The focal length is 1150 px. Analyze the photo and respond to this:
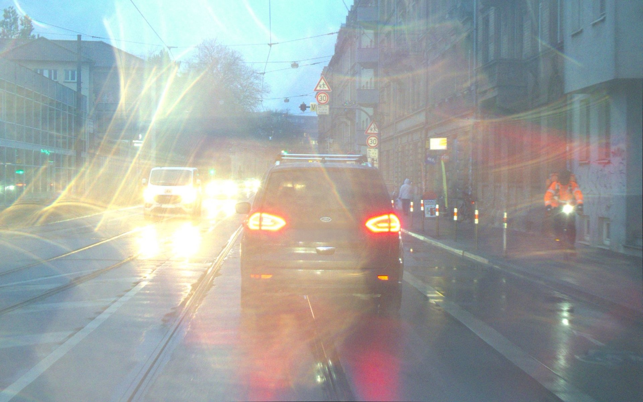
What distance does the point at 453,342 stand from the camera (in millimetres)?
11609

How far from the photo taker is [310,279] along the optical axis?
11880 mm

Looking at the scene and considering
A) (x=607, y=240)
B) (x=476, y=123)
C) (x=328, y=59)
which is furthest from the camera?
(x=328, y=59)

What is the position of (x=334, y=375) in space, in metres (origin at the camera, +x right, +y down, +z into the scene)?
(0.15, 1.83, 11.79)

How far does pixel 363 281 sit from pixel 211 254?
1.59 metres

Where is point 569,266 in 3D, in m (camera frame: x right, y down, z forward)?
(4.60, 1.27, 21.07)

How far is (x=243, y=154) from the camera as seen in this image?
1194 centimetres

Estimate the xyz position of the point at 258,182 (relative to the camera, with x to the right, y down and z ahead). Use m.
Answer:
(-0.63, -0.15, 11.91)

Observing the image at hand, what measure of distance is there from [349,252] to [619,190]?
13.9m

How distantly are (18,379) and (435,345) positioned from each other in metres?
4.62

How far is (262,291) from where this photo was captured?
11865 mm

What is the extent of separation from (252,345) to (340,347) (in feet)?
2.98

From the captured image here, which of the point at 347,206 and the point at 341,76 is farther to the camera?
the point at 341,76

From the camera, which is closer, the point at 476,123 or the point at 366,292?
the point at 366,292

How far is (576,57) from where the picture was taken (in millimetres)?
25593

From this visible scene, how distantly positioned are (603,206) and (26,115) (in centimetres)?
3772

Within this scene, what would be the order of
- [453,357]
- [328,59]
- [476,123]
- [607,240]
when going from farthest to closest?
[328,59] → [476,123] → [607,240] → [453,357]

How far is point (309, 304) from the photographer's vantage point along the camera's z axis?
11.8 meters

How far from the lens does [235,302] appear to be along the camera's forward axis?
11843 mm

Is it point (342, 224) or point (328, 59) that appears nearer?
point (342, 224)

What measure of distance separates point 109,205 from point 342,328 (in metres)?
41.6

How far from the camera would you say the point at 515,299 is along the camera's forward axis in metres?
21.6

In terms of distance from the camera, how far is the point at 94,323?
1185cm
